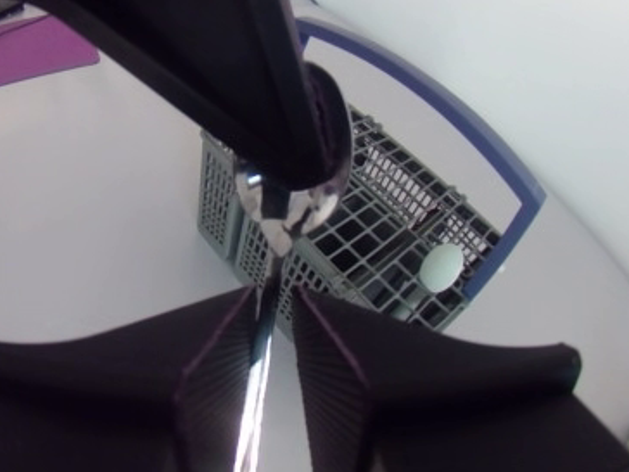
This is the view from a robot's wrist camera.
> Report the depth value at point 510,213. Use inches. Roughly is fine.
21 in
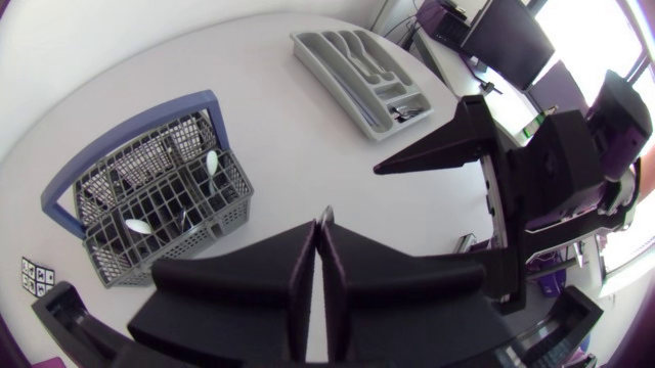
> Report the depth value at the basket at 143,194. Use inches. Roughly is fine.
8 in
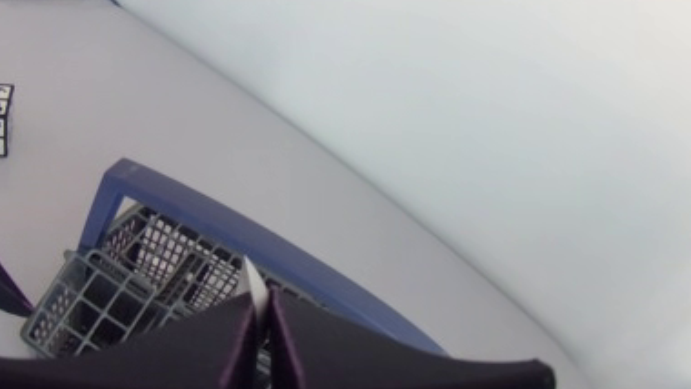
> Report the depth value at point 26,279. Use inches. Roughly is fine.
11 in
